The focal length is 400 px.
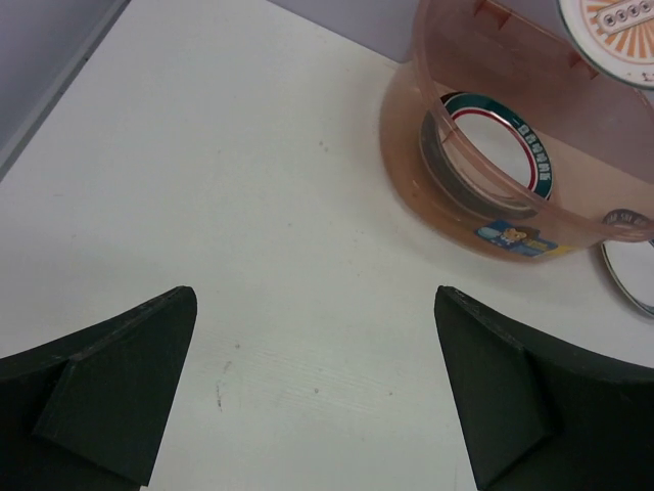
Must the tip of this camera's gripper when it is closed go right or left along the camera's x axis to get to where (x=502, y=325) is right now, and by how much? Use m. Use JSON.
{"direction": "right", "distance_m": 0.050}

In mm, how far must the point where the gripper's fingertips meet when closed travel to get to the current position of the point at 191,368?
268

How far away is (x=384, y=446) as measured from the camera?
400mm

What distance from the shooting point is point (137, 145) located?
0.44 meters

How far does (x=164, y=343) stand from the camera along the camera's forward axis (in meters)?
0.12

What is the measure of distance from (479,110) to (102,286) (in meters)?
0.55

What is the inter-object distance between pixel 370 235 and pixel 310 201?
3.38 inches

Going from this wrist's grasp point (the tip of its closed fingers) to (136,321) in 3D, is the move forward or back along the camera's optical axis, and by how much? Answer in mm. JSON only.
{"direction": "back", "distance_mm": 44}

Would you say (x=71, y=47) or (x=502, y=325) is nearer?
(x=502, y=325)

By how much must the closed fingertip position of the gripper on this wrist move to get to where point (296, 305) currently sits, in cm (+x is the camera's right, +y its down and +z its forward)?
(-2.9, 4.2, 27.9)

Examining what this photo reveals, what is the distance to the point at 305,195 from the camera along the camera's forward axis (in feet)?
1.60

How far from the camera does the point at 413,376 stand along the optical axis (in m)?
0.44

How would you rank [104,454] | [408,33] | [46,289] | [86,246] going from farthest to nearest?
1. [408,33]
2. [86,246]
3. [46,289]
4. [104,454]

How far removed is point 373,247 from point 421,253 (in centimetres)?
6.9

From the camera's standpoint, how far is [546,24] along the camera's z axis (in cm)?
56.7

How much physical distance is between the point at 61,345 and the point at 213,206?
1.197ft

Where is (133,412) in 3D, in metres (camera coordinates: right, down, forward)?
(-0.051, 0.042, 0.103)

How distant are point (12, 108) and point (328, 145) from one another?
0.35 meters

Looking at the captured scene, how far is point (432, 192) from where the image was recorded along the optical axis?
1.738ft

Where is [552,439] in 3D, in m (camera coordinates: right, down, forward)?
(0.041, 0.035, 0.072)

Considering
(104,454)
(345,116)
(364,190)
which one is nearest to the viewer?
(104,454)

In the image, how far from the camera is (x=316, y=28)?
2.037 feet

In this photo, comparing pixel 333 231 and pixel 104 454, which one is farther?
pixel 333 231

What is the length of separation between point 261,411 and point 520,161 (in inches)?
19.78

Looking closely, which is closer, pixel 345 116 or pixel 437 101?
pixel 437 101

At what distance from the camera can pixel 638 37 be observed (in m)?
0.37

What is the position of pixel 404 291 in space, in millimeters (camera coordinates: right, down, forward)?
(90, 48, 483)
